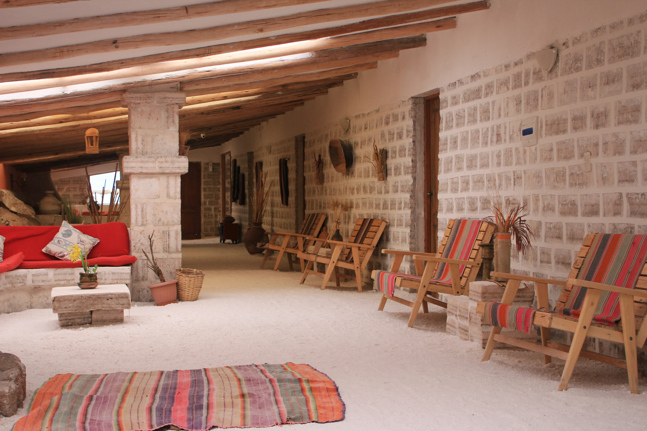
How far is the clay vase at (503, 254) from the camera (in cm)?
381.8
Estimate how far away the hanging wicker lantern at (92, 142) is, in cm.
606.6
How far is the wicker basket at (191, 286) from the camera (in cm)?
550.8
